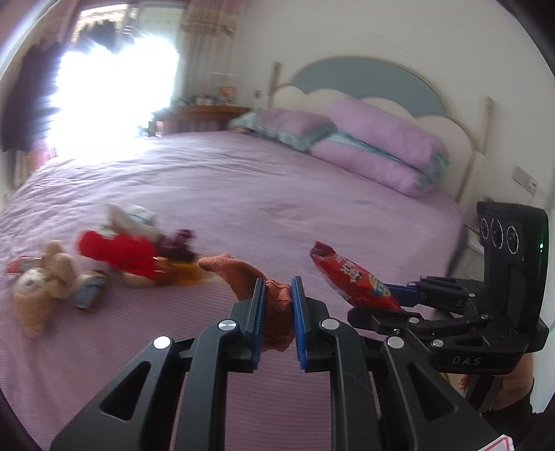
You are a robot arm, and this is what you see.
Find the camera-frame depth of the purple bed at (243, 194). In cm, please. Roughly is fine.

49

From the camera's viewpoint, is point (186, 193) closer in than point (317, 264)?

No.

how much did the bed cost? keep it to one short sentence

i can't tell the price from a photo.

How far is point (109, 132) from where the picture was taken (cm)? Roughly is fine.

160

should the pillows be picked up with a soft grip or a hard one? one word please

soft

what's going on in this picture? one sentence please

a black gripper is reaching over a bed with a purple cover, with a shiny red packet near its fingers, a pile of assorted small items to the left, and pillows by the headboard.

